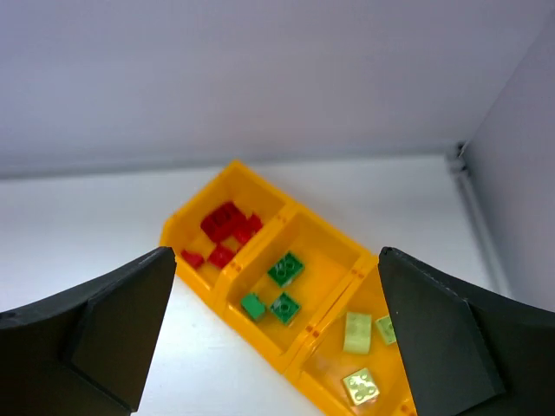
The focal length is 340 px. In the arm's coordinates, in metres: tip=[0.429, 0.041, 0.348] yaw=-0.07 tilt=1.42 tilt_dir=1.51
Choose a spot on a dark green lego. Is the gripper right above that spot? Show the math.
Dark green lego: pixel (284, 307)
Going straight down, the gripper lands at: (289, 357)
Gap right in the image ≈ -0.007 m
Gap up in the image ≈ 0.068 m
Image right, in the arm's axes = (cos(yaw), sin(yaw)) = (cos(-0.07), sin(-0.07)) = (0.998, -0.070)
Image up, in the arm's axes = (-sin(yaw), cos(yaw)) = (0.070, 0.998)
Move = gap right × image right + gap up × image up = -0.007 × (0.998, -0.070) + 0.068 × (0.070, 0.998) = (-0.002, 0.068) m
Goal = tip + move = (0.429, 0.041) + (-0.002, 0.068) = (0.427, 0.109) m
Distance to move = √((-0.002)² + 0.068²) = 0.068 m
Lined up (within 0.02 m)? 0.068 ≥ 0.02, so no
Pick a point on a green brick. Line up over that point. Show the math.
Green brick: pixel (290, 266)
Going straight down, the gripper lands at: (289, 357)
Gap right in the image ≈ 0.002 m
Gap up in the image ≈ 0.124 m
Image right, in the arm's axes = (cos(yaw), sin(yaw)) = (cos(-0.07), sin(-0.07)) = (0.998, -0.070)
Image up, in the arm's axes = (-sin(yaw), cos(yaw)) = (0.070, 0.998)
Move = gap right × image right + gap up × image up = 0.002 × (0.998, -0.070) + 0.124 × (0.070, 0.998) = (0.011, 0.124) m
Goal = tip + move = (0.429, 0.041) + (0.011, 0.124) = (0.440, 0.165) m
Distance to move = √(0.011² + 0.124²) = 0.124 m
Lined up before moving (within 0.02 m)? 0.124 ≥ 0.02, so no
